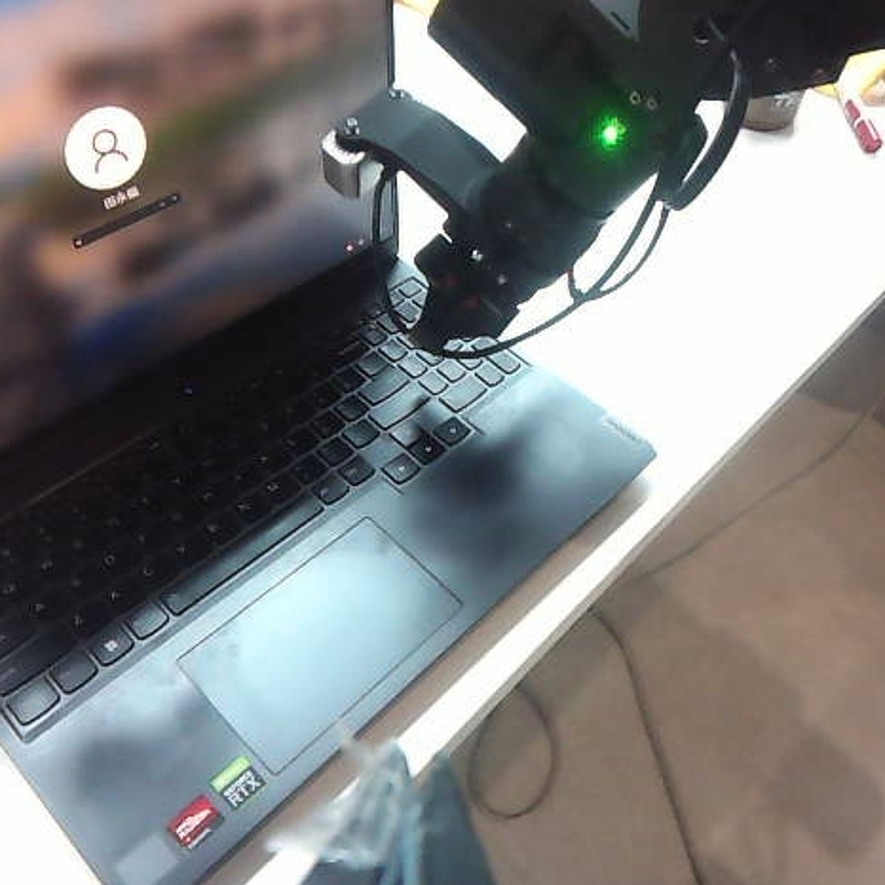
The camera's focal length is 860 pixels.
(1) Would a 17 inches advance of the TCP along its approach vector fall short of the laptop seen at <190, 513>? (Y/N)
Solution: N
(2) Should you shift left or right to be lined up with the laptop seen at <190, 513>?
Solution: left
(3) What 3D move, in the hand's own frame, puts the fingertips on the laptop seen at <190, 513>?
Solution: 6.2 inches to the left, 7.1 inches down and 12.6 inches forward
